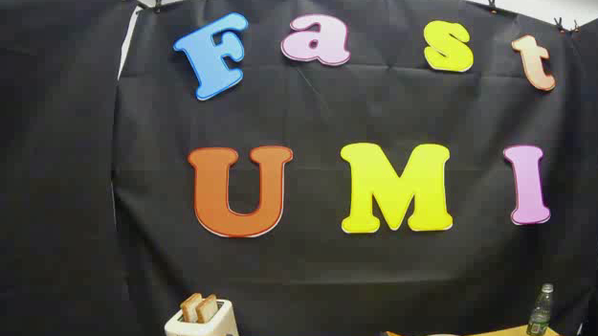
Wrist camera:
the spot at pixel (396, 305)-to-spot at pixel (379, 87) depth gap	128 millimetres
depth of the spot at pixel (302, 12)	949 millimetres
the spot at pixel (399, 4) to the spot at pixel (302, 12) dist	355 millimetres
